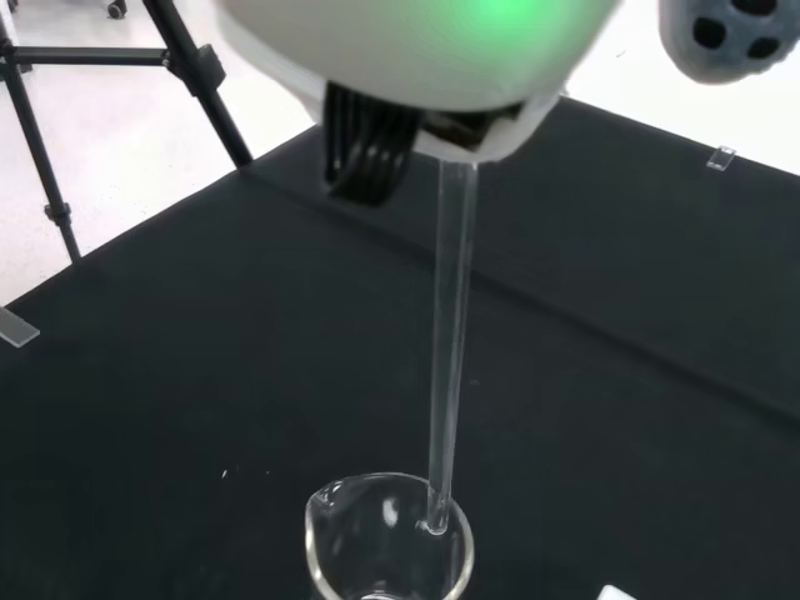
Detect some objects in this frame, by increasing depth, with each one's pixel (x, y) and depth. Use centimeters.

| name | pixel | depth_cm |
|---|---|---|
| clear glass beaker | [368, 536] | 35.6 |
| black tripod | [200, 70] | 66.9 |

